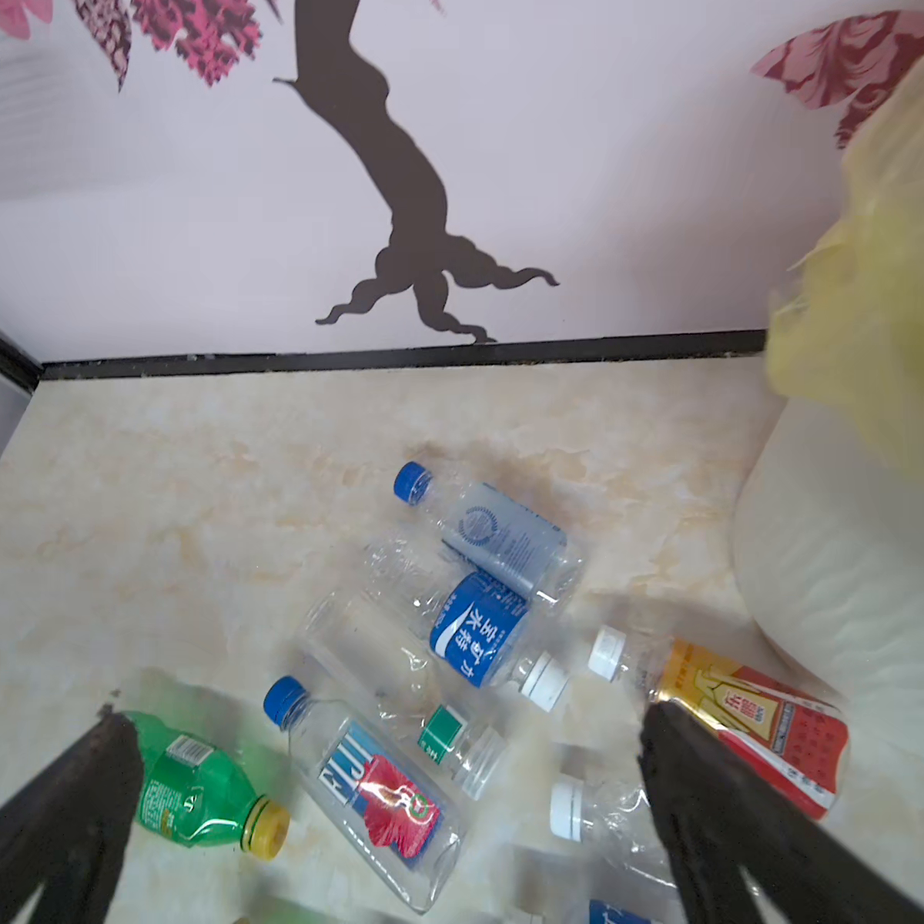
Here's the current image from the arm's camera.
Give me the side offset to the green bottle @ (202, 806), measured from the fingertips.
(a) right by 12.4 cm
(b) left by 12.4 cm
(b)
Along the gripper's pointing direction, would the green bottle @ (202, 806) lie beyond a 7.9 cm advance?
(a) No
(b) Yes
(b)
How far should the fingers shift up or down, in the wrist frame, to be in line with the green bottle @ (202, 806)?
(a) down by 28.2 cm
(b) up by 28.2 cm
(a)
